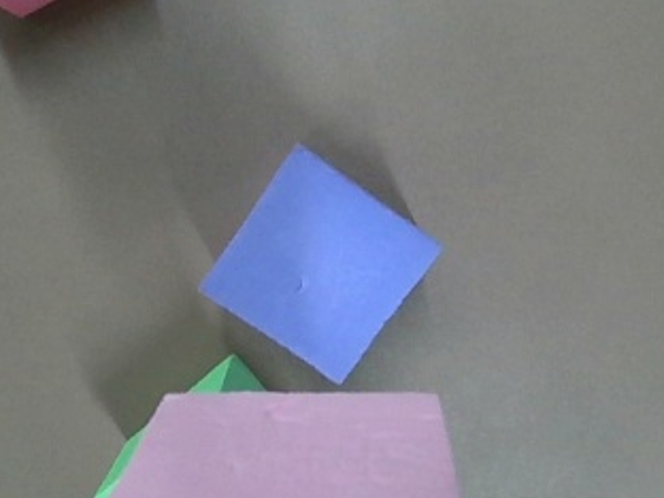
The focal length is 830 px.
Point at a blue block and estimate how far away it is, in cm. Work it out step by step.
Location: (322, 260)
Edge pixels: (269, 337), (369, 197)
Apparent size = √((369 − 269)² + (337 − 197)²) = 172 px
Physical size ≈ 5.9 cm
Depth = focal length × physical size / apparent size = 830 × 5.9 / 172 = 28.5 cm
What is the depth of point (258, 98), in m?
0.328
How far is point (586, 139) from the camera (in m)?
0.337
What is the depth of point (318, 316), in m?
0.282
